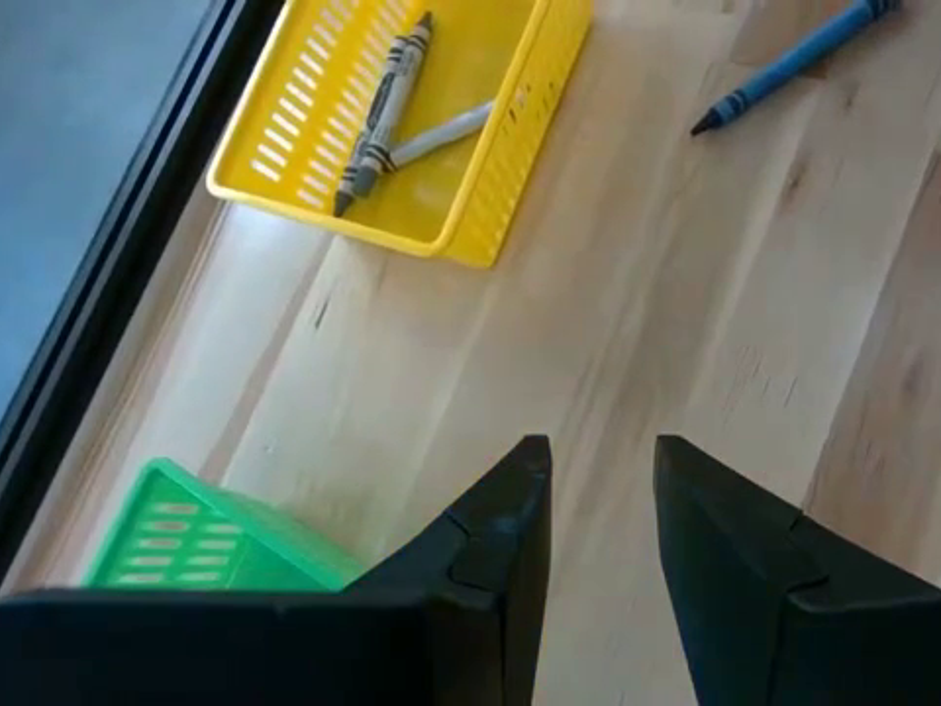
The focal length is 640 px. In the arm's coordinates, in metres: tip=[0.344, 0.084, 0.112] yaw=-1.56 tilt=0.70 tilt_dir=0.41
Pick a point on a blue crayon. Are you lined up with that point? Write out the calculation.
Blue crayon: pixel (771, 81)
Going straight down, the gripper lands at: (690, 507)
Offset right in the picture ≈ 0.042 m
Offset up in the picture ≈ 0.157 m
Picture right, in the arm's axes = (cos(yaw), sin(yaw)) = (cos(-1.56), sin(-1.56)) = (0.011, -1.000)
Picture up, in the arm's axes = (-sin(yaw), cos(yaw)) = (1.000, 0.011)
Move = offset right · picture right + offset up · picture up = 0.042 · (0.011, -1.000) + 0.157 · (1.000, 0.011) = (0.157, -0.040) m
Target = tip + move = (0.344, 0.084) + (0.157, -0.040) = (0.501, 0.044) m
Distance to move = √(0.157² + (-0.040)²) = 0.162 m
Lined up (within 0.02 m)? 0.162 ≥ 0.02, so no
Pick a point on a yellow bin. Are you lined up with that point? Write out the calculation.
Yellow bin: pixel (528, 55)
Going straight down, the gripper lands at: (690, 507)
Offset right in the picture ≈ -0.038 m
Offset up in the picture ≈ 0.147 m
Picture right, in the arm's axes = (cos(yaw), sin(yaw)) = (cos(-1.56), sin(-1.56)) = (0.011, -1.000)
Picture up, in the arm's axes = (-sin(yaw), cos(yaw)) = (1.000, 0.011)
Move = offset right · picture right + offset up · picture up = -0.038 · (0.011, -1.000) + 0.147 · (1.000, 0.011) = (0.147, 0.040) m
Target = tip + move = (0.344, 0.084) + (0.147, 0.040) = (0.491, 0.124) m
Distance to move = √(0.147² + 0.040²) = 0.152 m
Lined up (within 0.02 m)? 0.152 ≥ 0.02, so no
